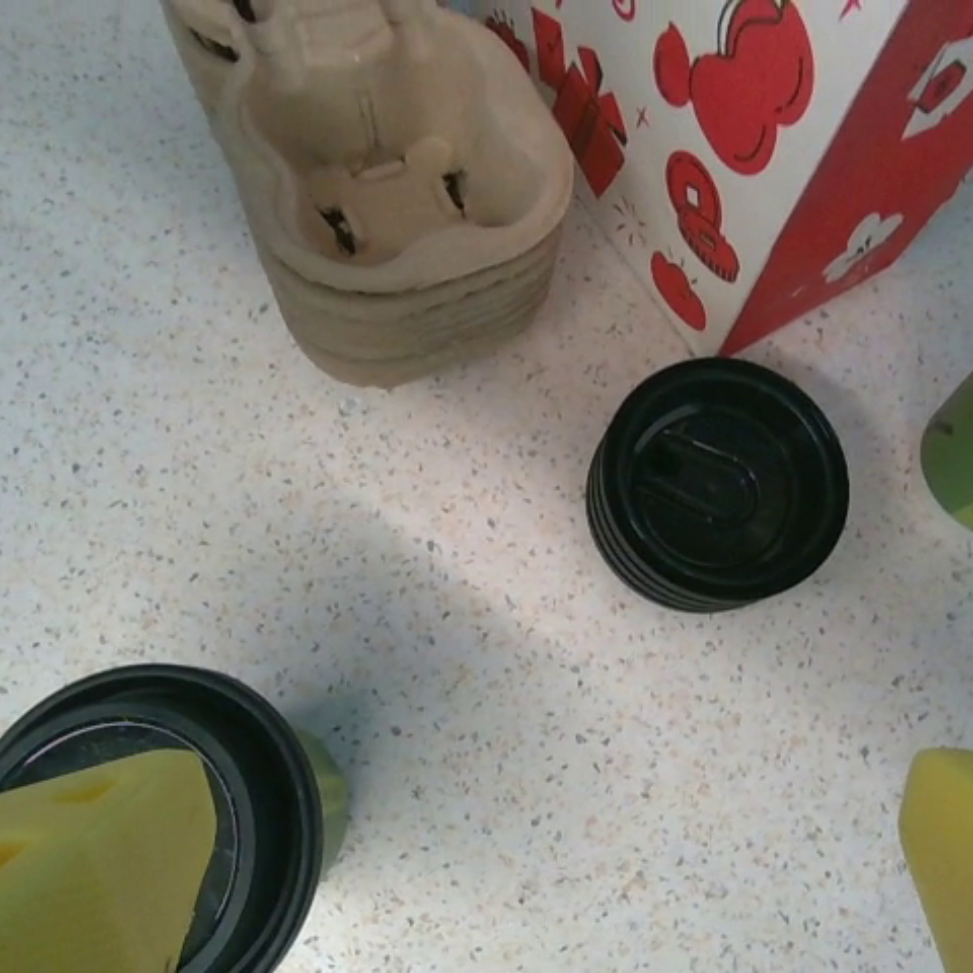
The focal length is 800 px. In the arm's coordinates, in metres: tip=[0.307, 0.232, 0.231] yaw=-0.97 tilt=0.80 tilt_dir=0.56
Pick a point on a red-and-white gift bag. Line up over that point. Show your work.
Red-and-white gift bag: at (767, 146)
Spot straight below the gripper: (529, 778)
Gap right in the picture ~ 0.072 m
Gap up in the picture ~ 0.183 m
Picture right, in the arm's axes = (cos(yaw), sin(yaw)) = (cos(-0.97), sin(-0.97)) = (0.565, -0.825)
Picture up, in the arm's axes = (-sin(yaw), cos(yaw)) = (0.825, 0.565)
Move = gap right * picture right + gap up * picture up = 0.072 * (0.565, -0.825) + 0.183 * (0.825, 0.565) = (0.192, 0.044) m
Goal = tip + move = (0.307, 0.232) + (0.192, 0.044) = (0.499, 0.276) m
Distance to move = sqrt(0.192**2 + 0.044**2) = 0.197 m
Lined up already (within 0.02 m)? 0.197 >= 0.02, so no
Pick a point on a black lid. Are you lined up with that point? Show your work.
Black lid: at (716, 501)
Spot straight below the gripper: (529, 778)
Gap right in the picture ~ 0.069 m
Gap up in the picture ~ 0.096 m
Picture right, in the arm's axes = (cos(yaw), sin(yaw)) = (cos(-0.97), sin(-0.97)) = (0.565, -0.825)
Picture up, in the arm's axes = (-sin(yaw), cos(yaw)) = (0.825, 0.565)
Move = gap right * picture right + gap up * picture up = 0.069 * (0.565, -0.825) + 0.096 * (0.825, 0.565) = (0.118, -0.003) m
Goal = tip + move = (0.307, 0.232) + (0.118, -0.003) = (0.425, 0.229) m
Distance to move = sqrt(0.118**2 + (-0.003)**2) = 0.118 m
Lined up (within 0.02 m)? 0.118 >= 0.02, so no
